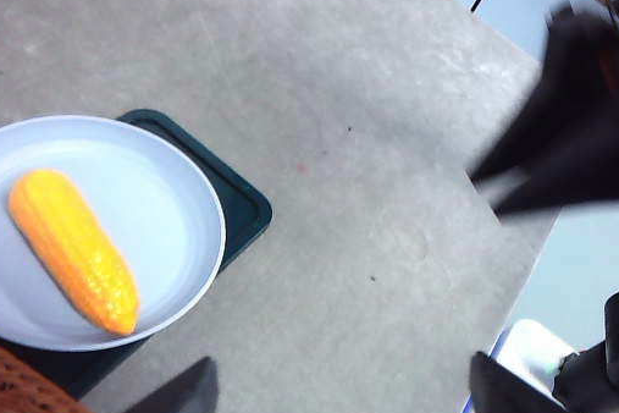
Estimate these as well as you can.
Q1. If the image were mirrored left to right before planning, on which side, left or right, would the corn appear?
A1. Right

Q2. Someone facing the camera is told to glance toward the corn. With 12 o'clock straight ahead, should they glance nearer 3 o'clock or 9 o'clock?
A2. 3 o'clock

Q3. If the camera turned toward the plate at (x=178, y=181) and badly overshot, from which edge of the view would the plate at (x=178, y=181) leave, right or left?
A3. Right

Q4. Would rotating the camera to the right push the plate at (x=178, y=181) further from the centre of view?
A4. Yes

